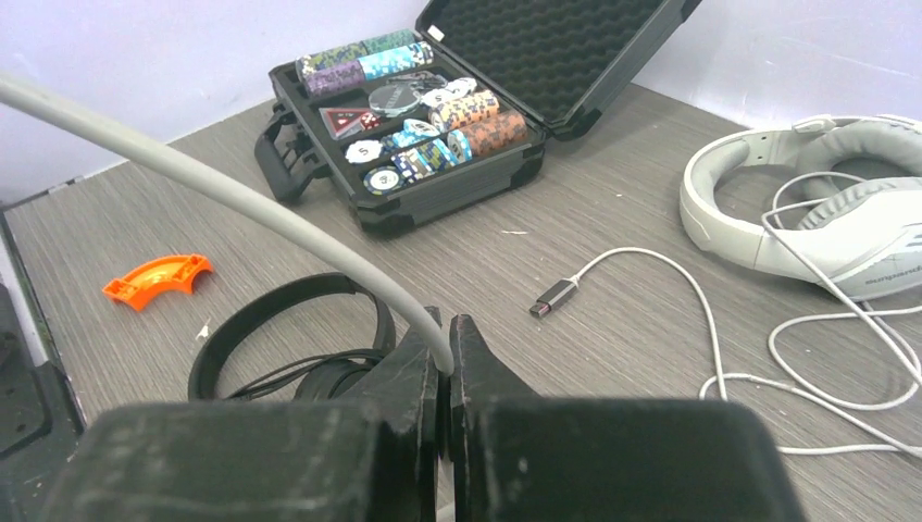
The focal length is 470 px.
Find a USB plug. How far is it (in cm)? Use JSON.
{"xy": [551, 299], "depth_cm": 39.0}
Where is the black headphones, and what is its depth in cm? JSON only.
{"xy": [334, 372], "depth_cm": 30.1}
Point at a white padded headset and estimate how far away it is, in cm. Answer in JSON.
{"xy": [856, 234], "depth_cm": 33.8}
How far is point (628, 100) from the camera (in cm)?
61.5
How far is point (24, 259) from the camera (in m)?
0.47
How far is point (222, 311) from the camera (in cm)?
41.3
